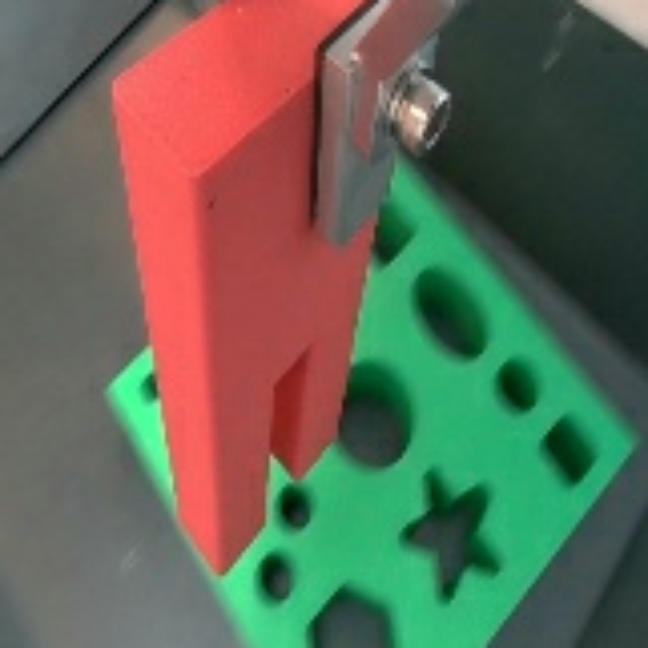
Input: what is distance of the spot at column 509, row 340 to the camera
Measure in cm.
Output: ~40.7 cm
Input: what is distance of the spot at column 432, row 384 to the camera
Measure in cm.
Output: ~39.8 cm
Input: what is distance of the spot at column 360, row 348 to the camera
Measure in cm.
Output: ~40.5 cm
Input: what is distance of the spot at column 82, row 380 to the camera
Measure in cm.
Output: ~44.7 cm
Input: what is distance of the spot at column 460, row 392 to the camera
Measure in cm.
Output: ~39.7 cm
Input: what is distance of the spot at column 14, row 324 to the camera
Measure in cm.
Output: ~45.9 cm
